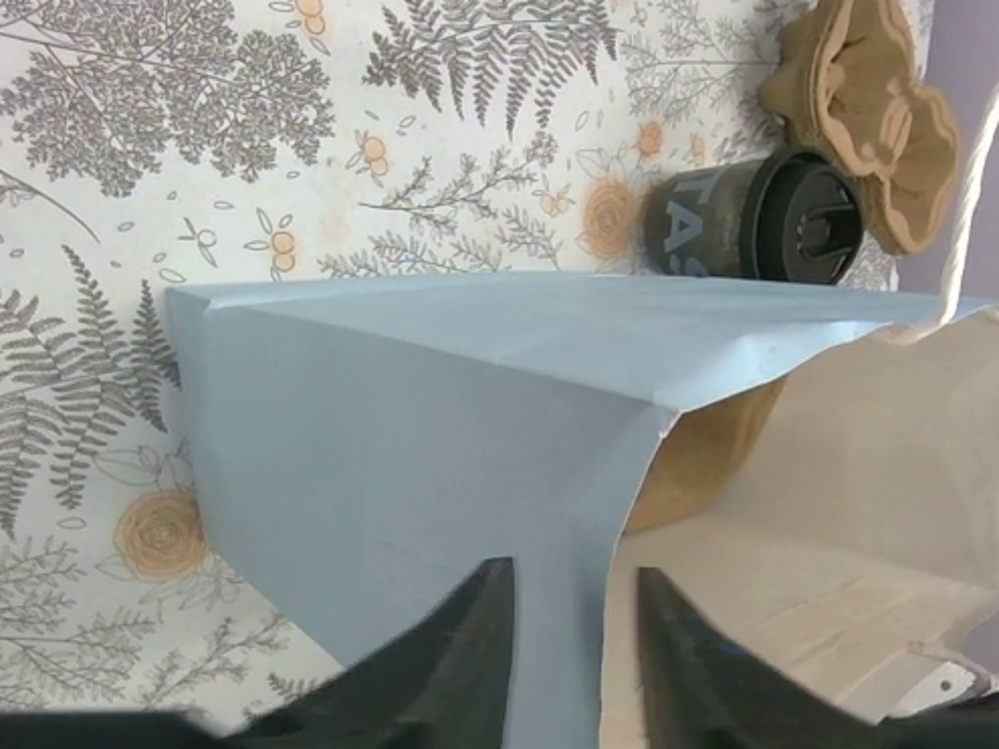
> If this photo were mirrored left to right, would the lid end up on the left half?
Yes
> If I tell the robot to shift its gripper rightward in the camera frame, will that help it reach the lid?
Yes
